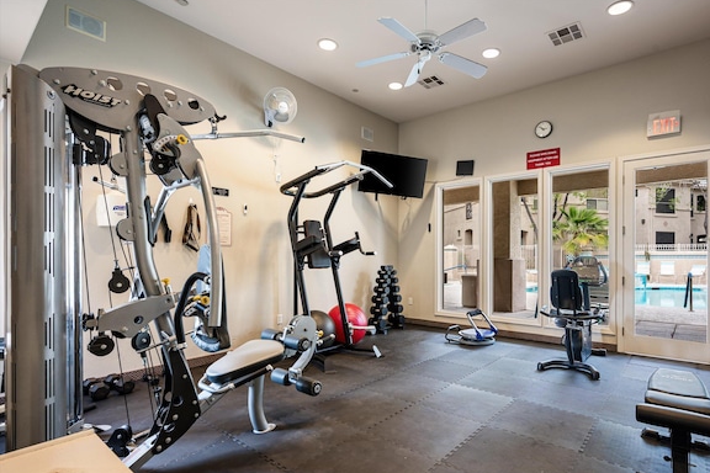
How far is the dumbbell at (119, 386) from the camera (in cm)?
334.0
